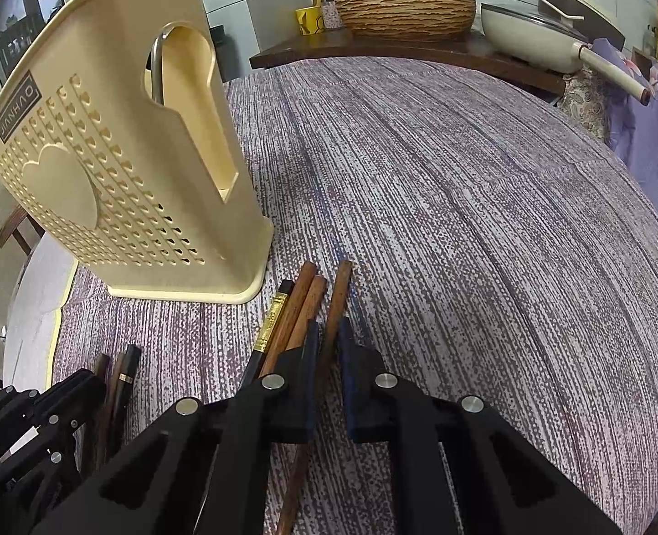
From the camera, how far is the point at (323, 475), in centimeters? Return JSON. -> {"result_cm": 9.4}
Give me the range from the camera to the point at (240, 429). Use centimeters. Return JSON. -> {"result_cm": 5.9}
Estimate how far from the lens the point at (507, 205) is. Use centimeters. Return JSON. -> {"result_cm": 16.1}
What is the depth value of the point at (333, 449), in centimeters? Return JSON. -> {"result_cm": 10.1}
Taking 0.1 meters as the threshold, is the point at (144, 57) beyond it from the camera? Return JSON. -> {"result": false}
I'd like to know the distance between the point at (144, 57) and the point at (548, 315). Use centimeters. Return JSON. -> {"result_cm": 20.2}
